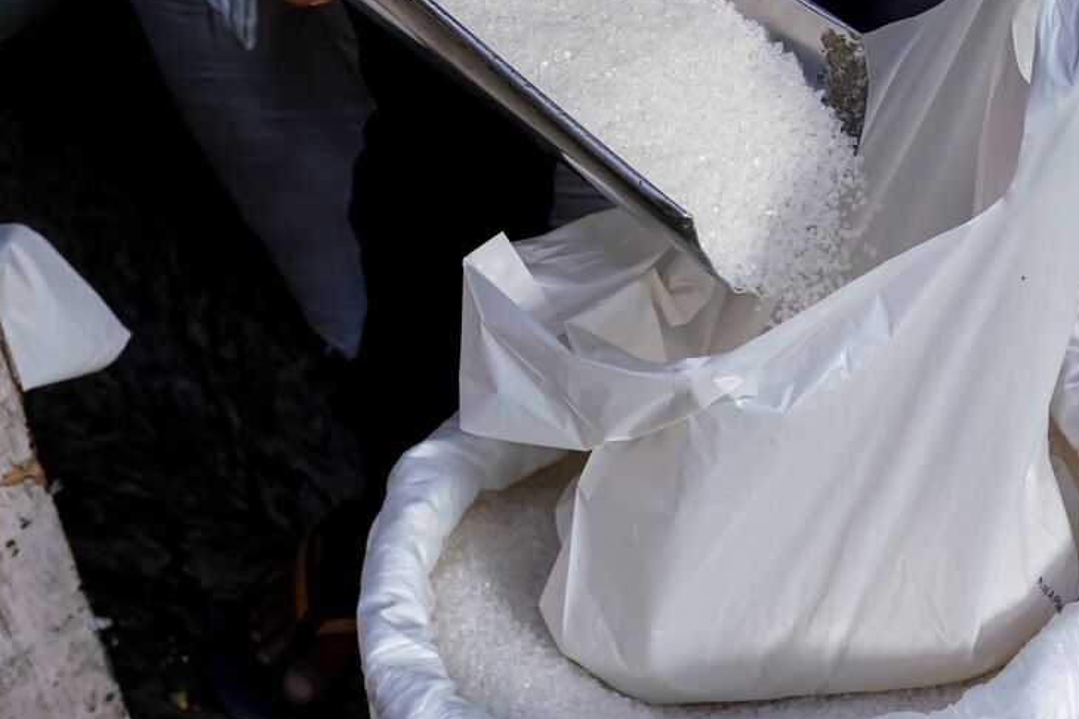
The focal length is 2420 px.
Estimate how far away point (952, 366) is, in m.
1.007
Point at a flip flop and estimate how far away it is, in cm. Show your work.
Location: (308, 629)
Endpoints: (234, 718), (361, 505)
Size in pixels = sqrt((361 - 234)**2 + (718 - 505)**2) = 248 px
True size ~ 14.6 cm
Depth = focal length * true size / size in pixels = 2420 * 14.6 / 248 = 142.5 cm
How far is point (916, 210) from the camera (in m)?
1.123
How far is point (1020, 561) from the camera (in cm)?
106.7
